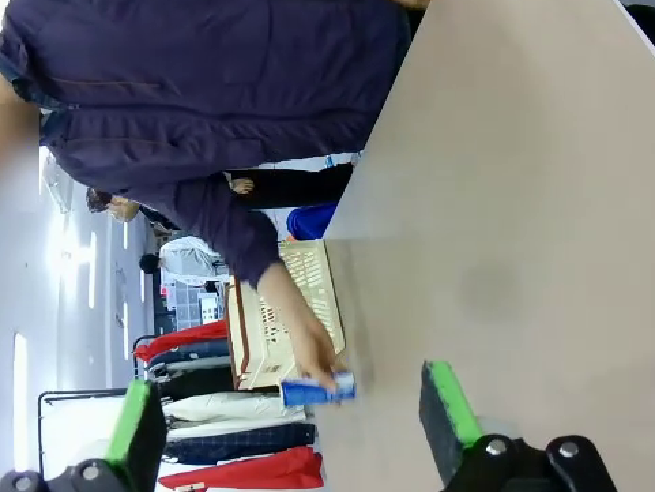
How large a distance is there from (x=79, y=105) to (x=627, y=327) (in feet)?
2.325

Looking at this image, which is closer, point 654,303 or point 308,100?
point 654,303

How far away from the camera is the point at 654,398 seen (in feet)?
0.947

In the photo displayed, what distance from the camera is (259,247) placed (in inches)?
32.14

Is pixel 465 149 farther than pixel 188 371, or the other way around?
pixel 188 371

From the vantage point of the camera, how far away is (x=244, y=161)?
0.745 meters

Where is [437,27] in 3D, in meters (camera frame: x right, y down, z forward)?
(0.135, -0.259, 0.537)

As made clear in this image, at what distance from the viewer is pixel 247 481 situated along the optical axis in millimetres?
2277

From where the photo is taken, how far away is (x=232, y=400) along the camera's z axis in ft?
6.773

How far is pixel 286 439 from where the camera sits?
2236 millimetres

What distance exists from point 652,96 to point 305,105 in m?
0.505

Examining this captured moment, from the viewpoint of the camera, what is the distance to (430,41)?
0.556 meters

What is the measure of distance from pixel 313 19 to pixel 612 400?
575mm

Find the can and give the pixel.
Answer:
(319, 390)

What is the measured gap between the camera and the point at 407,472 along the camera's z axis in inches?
28.18

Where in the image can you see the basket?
(277, 329)

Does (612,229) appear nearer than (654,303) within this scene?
No

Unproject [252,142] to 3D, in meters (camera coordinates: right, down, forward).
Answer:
(-0.111, -0.154, 0.714)

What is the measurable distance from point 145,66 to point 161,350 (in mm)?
1978
